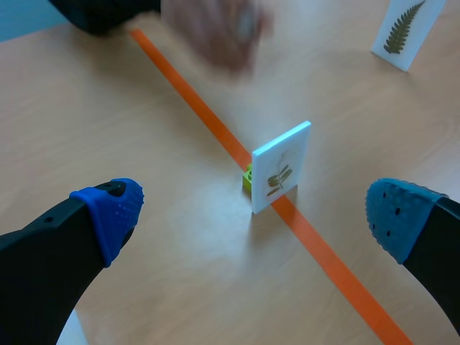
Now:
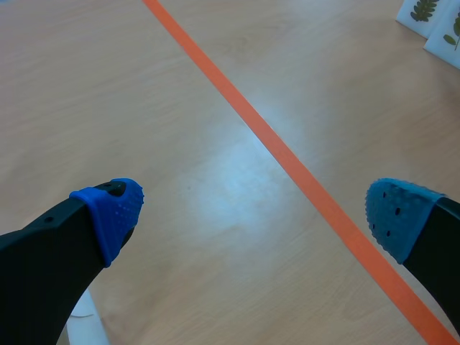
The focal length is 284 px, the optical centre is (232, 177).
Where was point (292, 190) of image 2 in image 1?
[275, 220]
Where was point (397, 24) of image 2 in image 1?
[373, 56]
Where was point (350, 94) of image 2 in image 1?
[329, 125]
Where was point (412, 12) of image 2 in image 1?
[385, 45]
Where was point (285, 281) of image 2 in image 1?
[269, 310]
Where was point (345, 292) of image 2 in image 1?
[326, 319]
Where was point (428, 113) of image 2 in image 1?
[402, 142]
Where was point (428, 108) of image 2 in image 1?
[402, 136]
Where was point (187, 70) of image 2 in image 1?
[175, 105]
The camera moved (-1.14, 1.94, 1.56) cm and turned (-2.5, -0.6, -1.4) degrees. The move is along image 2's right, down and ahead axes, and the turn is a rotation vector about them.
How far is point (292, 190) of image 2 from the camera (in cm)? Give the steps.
Match in image 1: (275, 220)
Lens distortion: small
Corrected for the turn = (275, 220) rotated by (2.5, 0.6, 1.4) degrees = (277, 209)
Shift in y = 209 - 190 = 19 px
Pixels from centre = 209 - 177 = 32 px
Depth = (focal length * move down - pixels from centre * move ahead) / shift = (284 * 1.94 - 32 * 1.56) / 19 = (550.96 - 49.92) / 19 = 501.04 / 19 = 26.4 cm
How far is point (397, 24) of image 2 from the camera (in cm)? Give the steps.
Match in image 1: (373, 56)
Lens distortion: small
Corrected for the turn = (373, 56) rotated by (2.5, 0.6, 1.4) degrees = (383, 44)
Shift in y = 44 - 24 = 20 px
Pixels from centre = 44 - 177 = -133 px
Depth = (focal length * move down - pixels from centre * move ahead) / shift = (284 * 1.94 - (-133) * 1.56) / 20 = (550.96 - (-207.48)) / 20 = 758.44 / 20 = 37.9 cm
